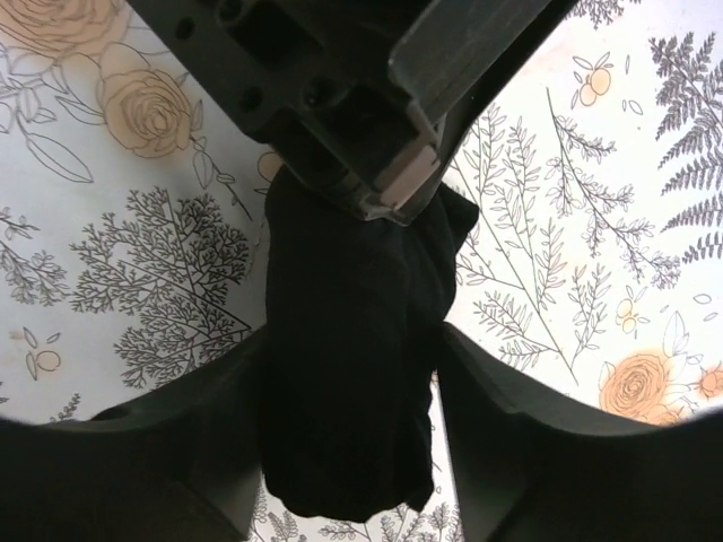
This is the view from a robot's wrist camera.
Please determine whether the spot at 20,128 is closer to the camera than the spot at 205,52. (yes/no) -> No.
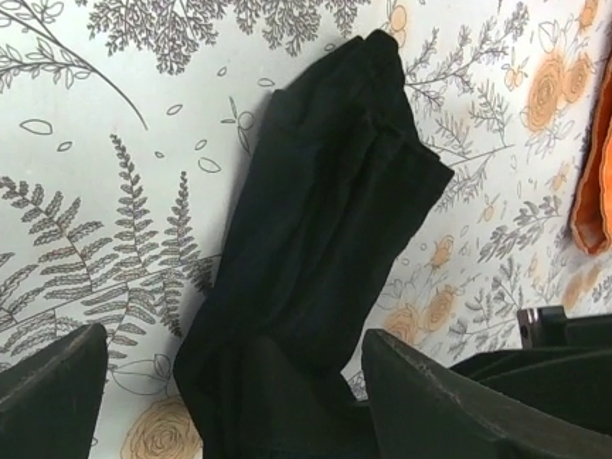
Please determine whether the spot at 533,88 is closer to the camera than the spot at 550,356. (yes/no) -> No.
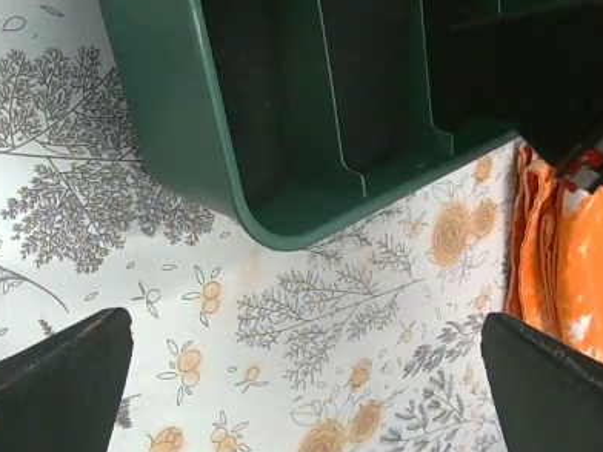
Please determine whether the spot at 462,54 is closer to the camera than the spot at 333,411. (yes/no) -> Yes.
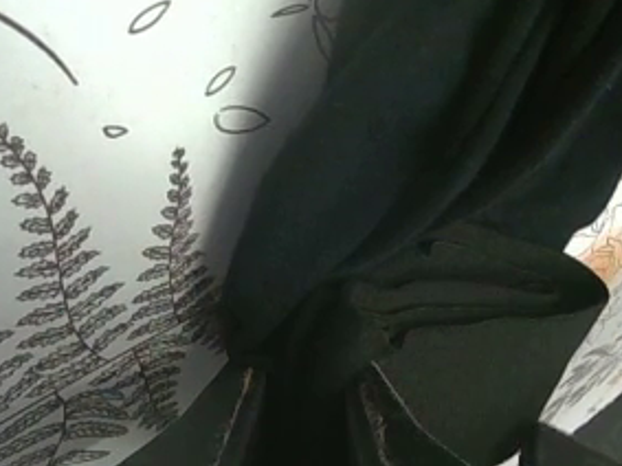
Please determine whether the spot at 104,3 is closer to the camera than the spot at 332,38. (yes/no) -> Yes.
